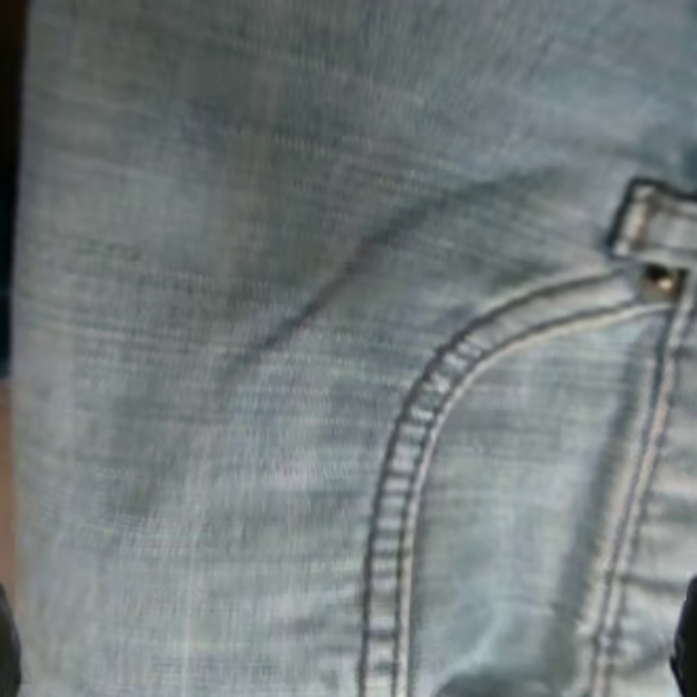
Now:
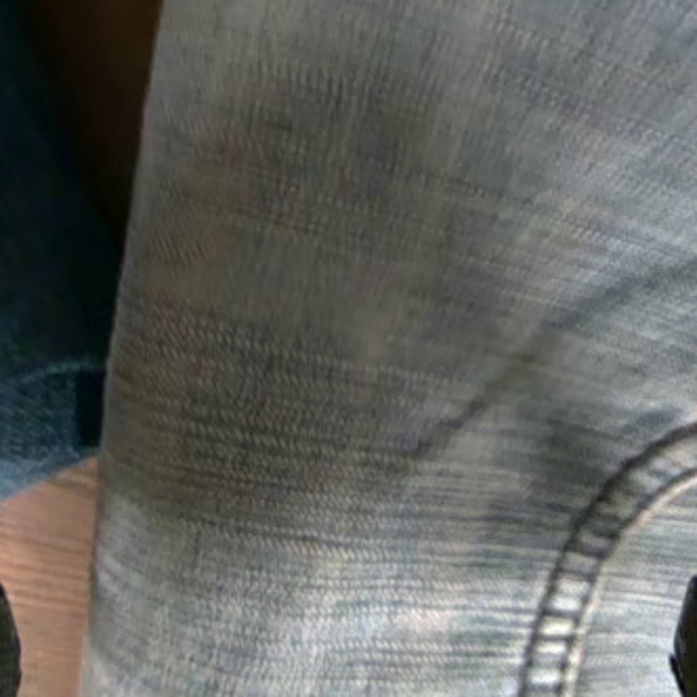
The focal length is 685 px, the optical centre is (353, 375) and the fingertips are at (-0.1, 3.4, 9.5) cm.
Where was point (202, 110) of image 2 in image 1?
[67, 75]
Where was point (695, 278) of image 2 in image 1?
[474, 198]
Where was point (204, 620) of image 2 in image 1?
[105, 489]
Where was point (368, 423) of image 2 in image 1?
[225, 323]
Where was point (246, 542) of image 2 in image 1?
[133, 423]
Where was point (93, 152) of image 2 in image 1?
out of view
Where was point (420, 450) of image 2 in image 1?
[269, 343]
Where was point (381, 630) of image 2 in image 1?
[251, 489]
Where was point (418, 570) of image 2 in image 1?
[277, 440]
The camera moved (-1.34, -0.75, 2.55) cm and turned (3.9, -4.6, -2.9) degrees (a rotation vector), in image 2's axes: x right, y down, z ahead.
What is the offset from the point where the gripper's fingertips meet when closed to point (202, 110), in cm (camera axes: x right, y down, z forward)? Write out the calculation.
In image 1: (67, 75)
Lens distortion: small
Corrected for the turn = (67, 75) rotated by (-3.9, 4.6, 2.9) degrees = (150, 125)
Parallax in x = 150 - 202 = -52 px
Pixels from centre = 150 - 353 = -203 px
Depth = (focal length * move right - pixels from centre * move ahead) / parallax = (685 * (-1.34) - (-203) * 2.55) / (-52) = (-917.9 - (-517.65)) / (-52) = -400.25 / (-52) = 7.7 cm
Right of the camera = (x - centre x) * depth / focal length = (202 - 353) * 7.7 / 685 = -1.7 cm
Down from the camera = (y - centre y) * depth / focal length = (110 - 375) * 7.7 / 685 = -3.0 cm
Offset = (right, down, depth) - fingertips = (-1.7, -3.0, 7.7) - (-0.1, 3.4, 9.5) = (-1.6, -6.4, -1.8) cm
Between the fingers? no
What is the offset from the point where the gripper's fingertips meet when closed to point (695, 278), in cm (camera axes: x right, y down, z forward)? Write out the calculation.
In image 1: (474, 198)
Lens distortion: small
Corrected for the turn = (474, 198) rotated by (-3.9, 4.6, 2.9) degrees = (537, 252)
Parallax in x = 537 - 695 = -158 px
Pixels from centre = 537 - 353 = 184 px
Depth = (focal length * move right - pixels from centre * move ahead) / parallax = (685 * (-1.34) - 184 * 2.55) / (-158) = (-917.9 - 469.2) / (-158) = -1387.1 / (-158) = 8.8 cm
Right of the camera = (x - centre x) * depth / focal length = (695 - 353) * 8.8 / 685 = 4.4 cm
Down from the camera = (y - centre y) * depth / focal length = (278 - 375) * 8.8 / 685 = -1.2 cm
Offset = (right, down, depth) - fingertips = (4.4, -1.2, 8.8) - (-0.1, 3.4, 9.5) = (4.5, -4.6, -0.7) cm
Between the fingers? no
